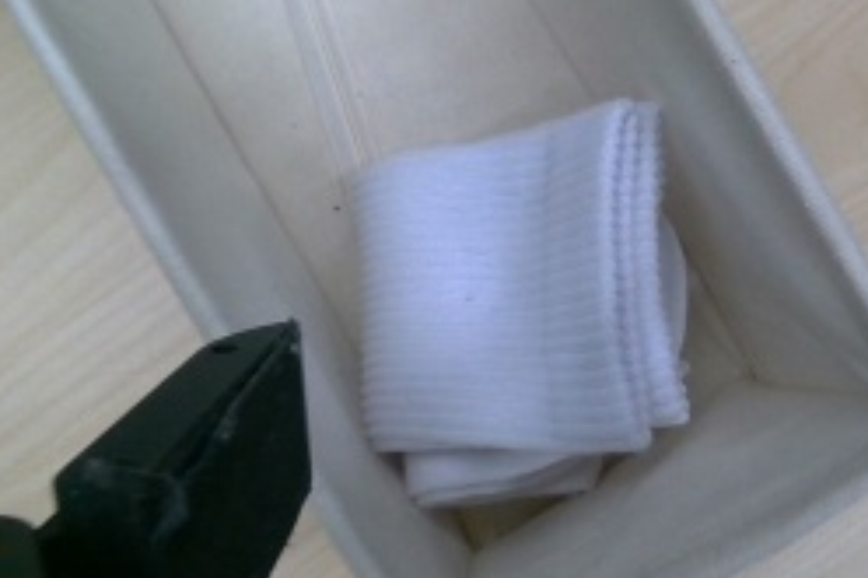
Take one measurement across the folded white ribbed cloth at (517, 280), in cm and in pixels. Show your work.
True size ≈ 8.5 cm
Endpoints: (501, 138), (542, 493)
Apparent size = √((542 - 501)² + (493 - 138)²) = 357 px
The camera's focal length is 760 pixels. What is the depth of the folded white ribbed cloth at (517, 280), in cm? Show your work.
Depth = focal length × true size / apparent size = 760 × 8.5 / 357 = 18.1 cm
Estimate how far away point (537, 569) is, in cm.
16.1
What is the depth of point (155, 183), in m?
0.136
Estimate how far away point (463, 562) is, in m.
0.192
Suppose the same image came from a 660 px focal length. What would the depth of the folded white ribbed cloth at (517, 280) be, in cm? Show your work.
Depth = focal length × true size / apparent size = 660 × 8.5 / 357 = 15.7 cm
